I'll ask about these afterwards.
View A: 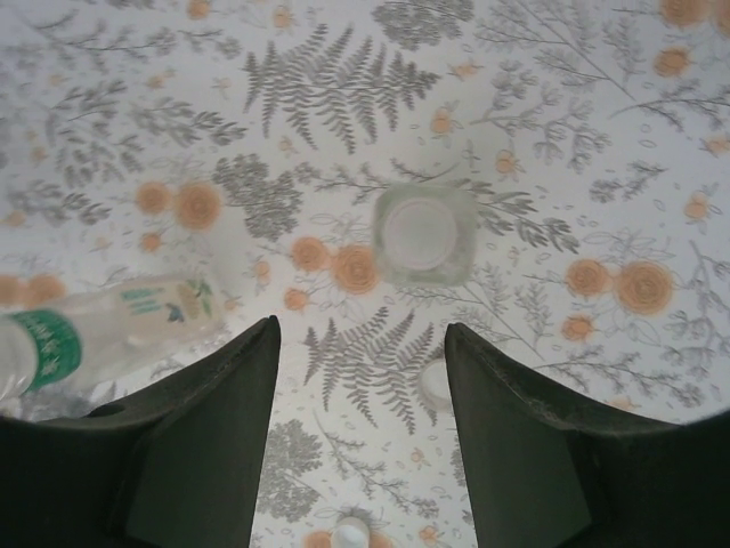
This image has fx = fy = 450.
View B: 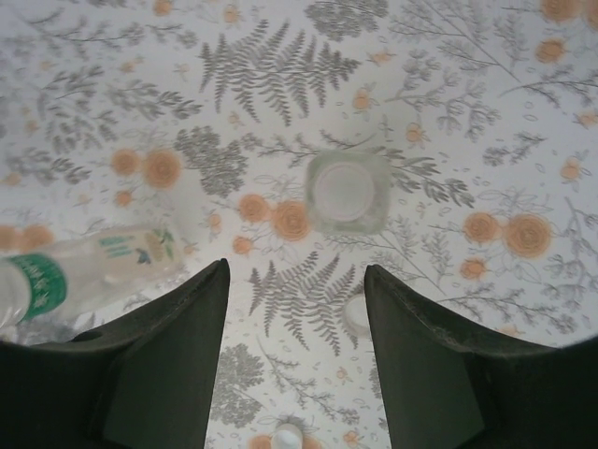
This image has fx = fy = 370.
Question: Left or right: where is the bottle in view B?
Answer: left

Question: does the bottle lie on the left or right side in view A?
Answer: left

